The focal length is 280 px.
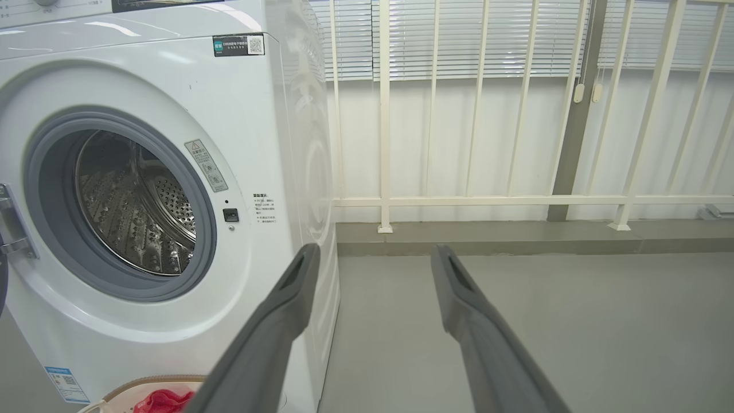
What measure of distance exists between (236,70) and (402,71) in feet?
3.639

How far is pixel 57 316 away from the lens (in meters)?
0.512

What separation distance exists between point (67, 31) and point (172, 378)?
0.589m

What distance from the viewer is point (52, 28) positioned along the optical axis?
349 millimetres

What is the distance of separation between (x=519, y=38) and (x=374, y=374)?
1.444 m

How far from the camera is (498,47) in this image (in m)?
1.217

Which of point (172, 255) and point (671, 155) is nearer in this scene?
point (172, 255)

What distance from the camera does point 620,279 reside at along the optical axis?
105.9 cm

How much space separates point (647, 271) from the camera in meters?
1.084

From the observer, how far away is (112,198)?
665 millimetres

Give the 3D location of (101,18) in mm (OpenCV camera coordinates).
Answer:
(-338, -268, 345)

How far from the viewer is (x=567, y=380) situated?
65.7 cm

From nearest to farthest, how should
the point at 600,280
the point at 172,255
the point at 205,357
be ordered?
1. the point at 205,357
2. the point at 172,255
3. the point at 600,280

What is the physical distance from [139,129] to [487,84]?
1351mm

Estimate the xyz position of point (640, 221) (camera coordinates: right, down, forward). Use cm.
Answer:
(143.5, -2.6, 140.1)

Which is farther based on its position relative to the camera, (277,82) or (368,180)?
(368,180)

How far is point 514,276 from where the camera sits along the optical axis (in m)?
1.128
